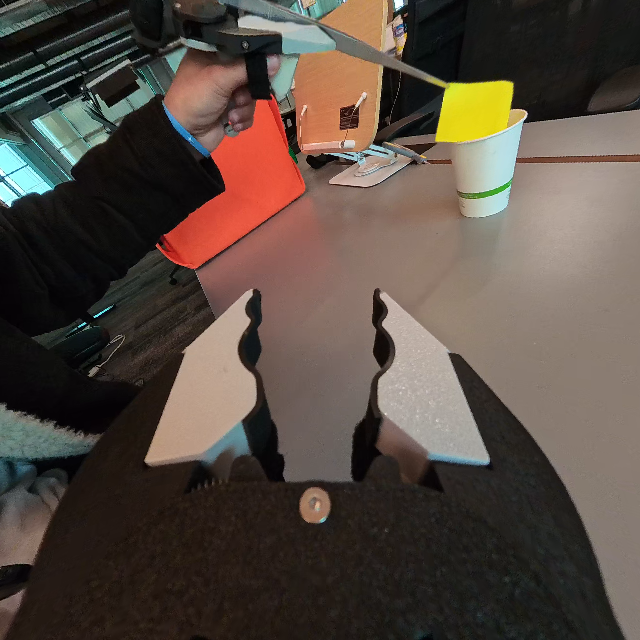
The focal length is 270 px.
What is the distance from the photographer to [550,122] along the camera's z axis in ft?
1.746

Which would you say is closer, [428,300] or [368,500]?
[368,500]

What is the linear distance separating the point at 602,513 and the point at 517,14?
1162 millimetres

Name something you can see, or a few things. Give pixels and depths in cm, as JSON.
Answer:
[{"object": "orange bag", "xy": [242, 190], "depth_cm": 69.8}, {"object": "tweezers", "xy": [381, 57], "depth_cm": 30.1}]

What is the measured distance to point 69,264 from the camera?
0.327m

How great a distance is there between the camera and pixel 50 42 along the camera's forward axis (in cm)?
422.5

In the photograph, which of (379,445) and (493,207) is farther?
(493,207)

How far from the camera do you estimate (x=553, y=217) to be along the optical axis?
339mm

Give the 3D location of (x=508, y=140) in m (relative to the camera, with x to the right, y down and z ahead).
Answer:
(0.230, -0.219, 0.329)

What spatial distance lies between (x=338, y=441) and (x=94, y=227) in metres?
0.371

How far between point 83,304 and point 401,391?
452 mm

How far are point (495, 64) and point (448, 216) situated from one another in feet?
2.549

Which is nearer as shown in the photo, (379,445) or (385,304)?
(379,445)

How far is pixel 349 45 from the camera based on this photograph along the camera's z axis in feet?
0.952

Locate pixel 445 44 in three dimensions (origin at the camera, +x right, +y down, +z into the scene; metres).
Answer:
(0.525, -1.151, 1.120)

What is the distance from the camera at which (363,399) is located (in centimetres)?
26.4

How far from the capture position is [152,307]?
255.2cm

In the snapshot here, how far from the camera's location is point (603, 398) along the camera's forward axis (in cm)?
19.1
